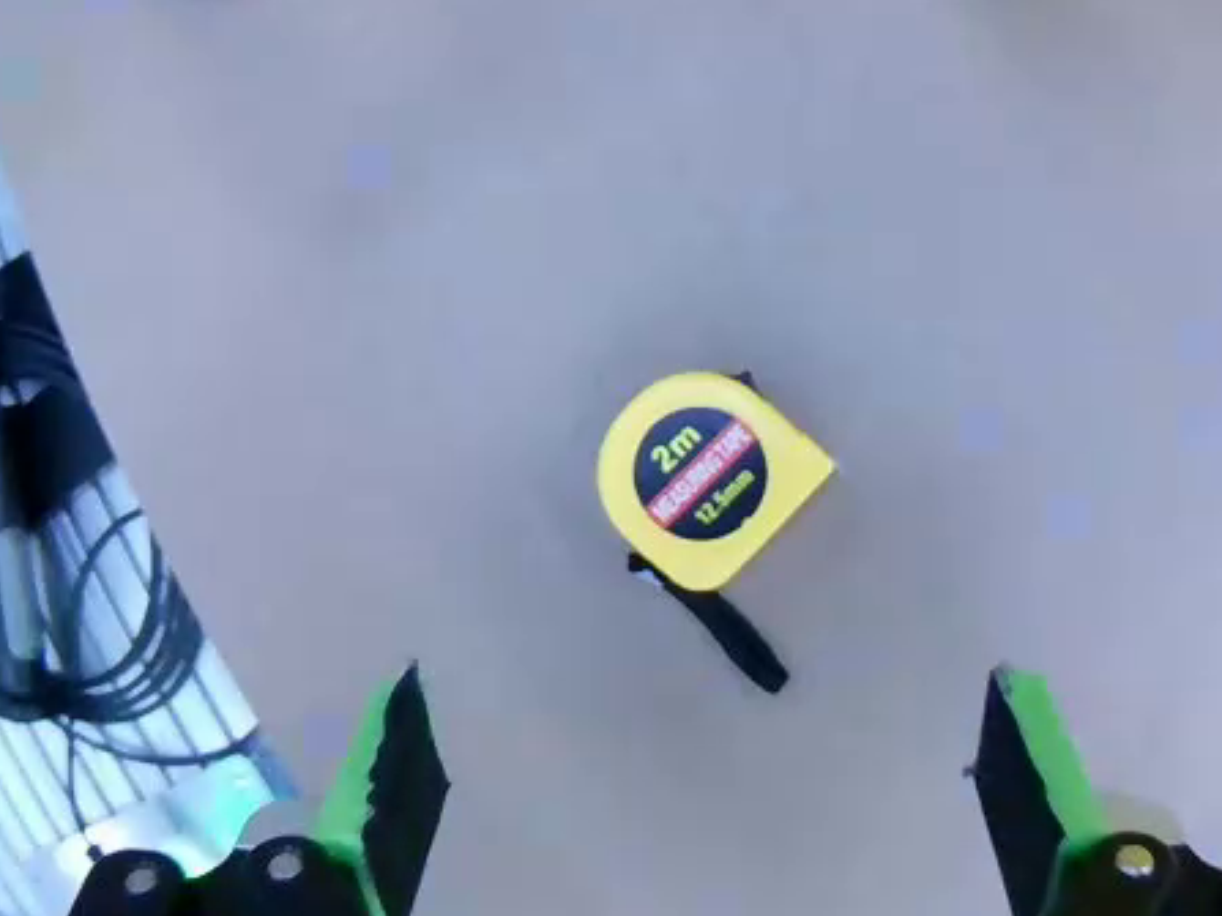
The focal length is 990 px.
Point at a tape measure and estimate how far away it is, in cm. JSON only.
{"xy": [706, 471], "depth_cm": 28.6}
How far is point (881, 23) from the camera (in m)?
0.297
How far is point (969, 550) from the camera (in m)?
0.300
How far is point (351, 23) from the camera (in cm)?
31.4
